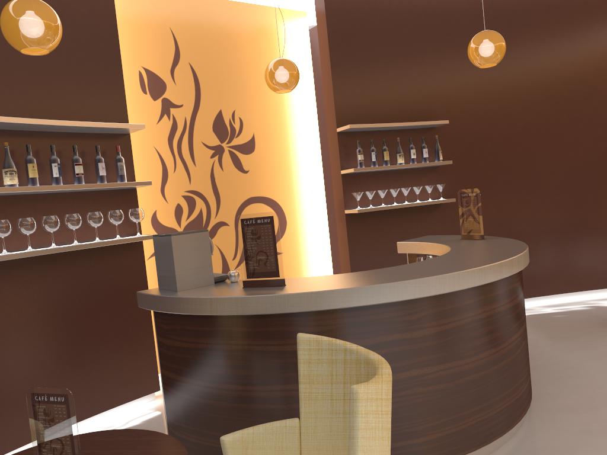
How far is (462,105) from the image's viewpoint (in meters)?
6.13

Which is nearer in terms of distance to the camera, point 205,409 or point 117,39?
point 205,409

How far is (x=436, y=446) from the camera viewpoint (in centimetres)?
279

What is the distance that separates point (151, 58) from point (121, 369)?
298 centimetres

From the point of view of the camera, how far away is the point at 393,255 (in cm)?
587

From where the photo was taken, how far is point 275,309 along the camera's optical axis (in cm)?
266

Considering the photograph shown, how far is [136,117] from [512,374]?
3.99m

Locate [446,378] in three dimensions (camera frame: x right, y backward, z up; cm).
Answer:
(76, -281, -81)

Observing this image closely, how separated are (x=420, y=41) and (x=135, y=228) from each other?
382 centimetres

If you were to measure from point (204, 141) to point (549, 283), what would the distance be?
14.5ft

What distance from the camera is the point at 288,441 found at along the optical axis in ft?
6.92

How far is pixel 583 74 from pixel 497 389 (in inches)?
192

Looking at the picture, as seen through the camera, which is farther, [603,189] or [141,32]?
[603,189]

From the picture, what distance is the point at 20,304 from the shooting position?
141 inches

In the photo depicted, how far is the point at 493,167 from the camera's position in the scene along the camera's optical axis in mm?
6242

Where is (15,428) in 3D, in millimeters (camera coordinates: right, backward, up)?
(-1926, -3511, -1340)

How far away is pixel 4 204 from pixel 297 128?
3433 millimetres

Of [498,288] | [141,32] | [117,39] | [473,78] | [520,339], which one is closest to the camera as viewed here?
[498,288]

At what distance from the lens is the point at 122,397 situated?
415cm

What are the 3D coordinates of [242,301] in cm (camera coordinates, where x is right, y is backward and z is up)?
(-32, -271, -38)

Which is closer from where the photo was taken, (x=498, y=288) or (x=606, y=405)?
(x=498, y=288)

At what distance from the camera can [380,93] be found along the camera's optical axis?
579 cm

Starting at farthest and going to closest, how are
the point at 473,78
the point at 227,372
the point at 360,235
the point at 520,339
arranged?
the point at 473,78
the point at 360,235
the point at 520,339
the point at 227,372
